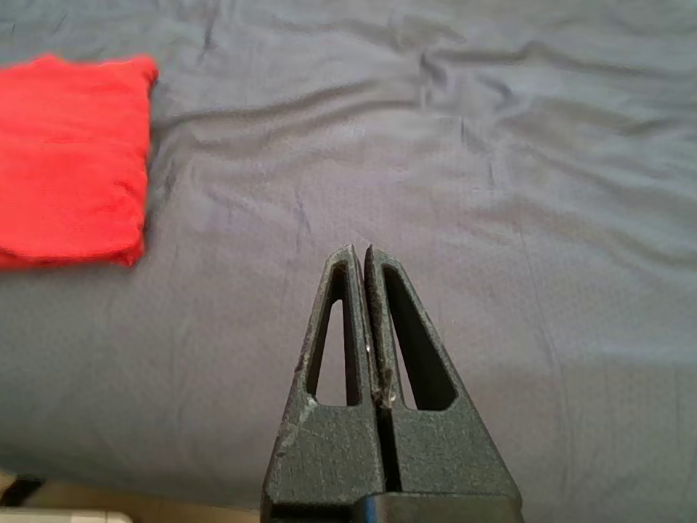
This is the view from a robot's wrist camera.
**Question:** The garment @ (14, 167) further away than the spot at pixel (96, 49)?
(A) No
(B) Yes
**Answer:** A

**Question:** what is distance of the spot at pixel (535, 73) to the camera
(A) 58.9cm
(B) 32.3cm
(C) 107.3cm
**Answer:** A

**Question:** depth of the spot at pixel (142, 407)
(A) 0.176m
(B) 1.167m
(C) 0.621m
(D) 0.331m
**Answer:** D

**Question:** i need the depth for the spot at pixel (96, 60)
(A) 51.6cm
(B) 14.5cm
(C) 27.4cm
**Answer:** A

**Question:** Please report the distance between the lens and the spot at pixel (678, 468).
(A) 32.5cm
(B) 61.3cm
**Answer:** A

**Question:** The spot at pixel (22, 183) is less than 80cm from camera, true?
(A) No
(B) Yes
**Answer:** B

